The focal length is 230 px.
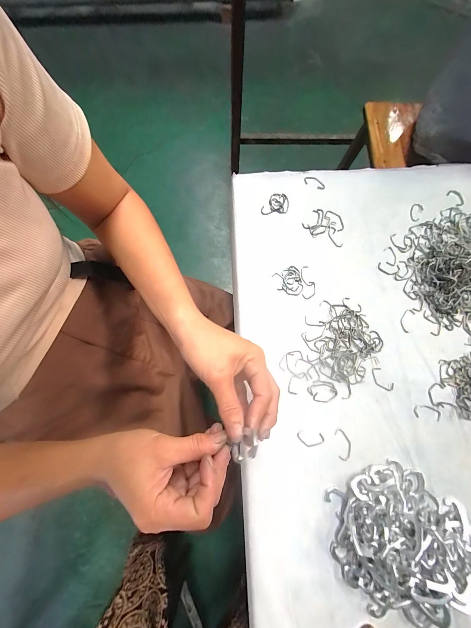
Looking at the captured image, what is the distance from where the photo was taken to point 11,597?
87.0 cm

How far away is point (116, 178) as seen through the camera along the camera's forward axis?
269 mm

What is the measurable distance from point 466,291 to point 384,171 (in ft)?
0.783

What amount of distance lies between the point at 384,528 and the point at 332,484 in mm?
61

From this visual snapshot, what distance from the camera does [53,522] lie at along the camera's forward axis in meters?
0.915

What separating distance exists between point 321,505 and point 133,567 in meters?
0.542

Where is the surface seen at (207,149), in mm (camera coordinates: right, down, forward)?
(-175, -1018, 1458)

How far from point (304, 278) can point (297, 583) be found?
386 millimetres

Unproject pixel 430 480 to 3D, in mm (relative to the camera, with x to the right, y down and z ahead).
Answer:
(251, 215, 303)

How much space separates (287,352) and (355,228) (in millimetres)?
237

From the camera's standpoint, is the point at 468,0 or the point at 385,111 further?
the point at 468,0

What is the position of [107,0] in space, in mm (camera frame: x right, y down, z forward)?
(-826, -2025, 1519)

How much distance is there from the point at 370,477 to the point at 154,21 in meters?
2.394

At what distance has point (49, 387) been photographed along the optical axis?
11.72 inches

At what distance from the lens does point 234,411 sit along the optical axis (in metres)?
0.200

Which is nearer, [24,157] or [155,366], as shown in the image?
[24,157]

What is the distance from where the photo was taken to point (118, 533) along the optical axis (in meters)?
0.931

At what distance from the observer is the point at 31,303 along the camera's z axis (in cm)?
20.7

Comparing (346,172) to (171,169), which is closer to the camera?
(346,172)

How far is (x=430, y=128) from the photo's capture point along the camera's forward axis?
0.546 meters

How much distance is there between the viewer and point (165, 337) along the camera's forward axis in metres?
0.423

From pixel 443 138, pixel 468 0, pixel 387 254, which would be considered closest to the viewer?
pixel 387 254

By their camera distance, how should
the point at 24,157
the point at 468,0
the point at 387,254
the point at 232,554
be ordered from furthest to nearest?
1. the point at 468,0
2. the point at 232,554
3. the point at 387,254
4. the point at 24,157
